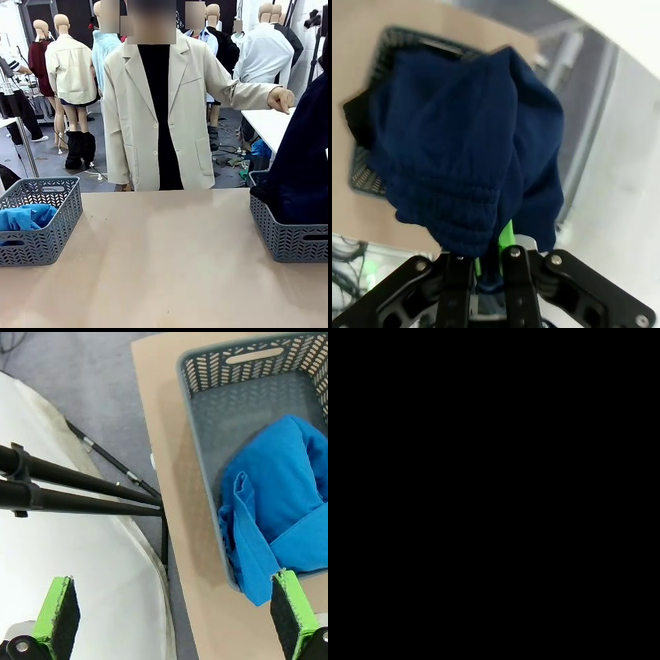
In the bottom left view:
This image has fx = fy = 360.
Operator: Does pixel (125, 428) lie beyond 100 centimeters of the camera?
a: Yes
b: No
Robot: a: Yes
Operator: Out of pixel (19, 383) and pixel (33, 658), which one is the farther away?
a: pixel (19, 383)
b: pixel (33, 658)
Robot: a: pixel (19, 383)
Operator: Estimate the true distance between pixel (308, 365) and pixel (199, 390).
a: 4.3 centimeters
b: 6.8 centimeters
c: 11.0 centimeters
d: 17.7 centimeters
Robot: d: 17.7 centimeters
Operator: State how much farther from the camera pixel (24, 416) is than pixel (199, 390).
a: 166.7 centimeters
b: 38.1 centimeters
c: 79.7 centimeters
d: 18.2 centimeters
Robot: c: 79.7 centimeters
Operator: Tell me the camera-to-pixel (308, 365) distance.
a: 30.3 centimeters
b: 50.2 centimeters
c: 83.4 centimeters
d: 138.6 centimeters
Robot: b: 50.2 centimeters
